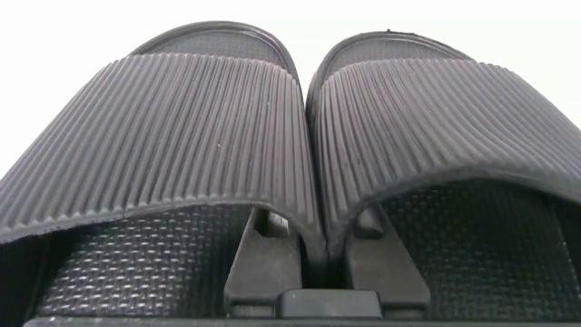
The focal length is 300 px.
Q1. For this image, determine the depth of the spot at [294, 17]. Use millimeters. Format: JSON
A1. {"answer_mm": 224}

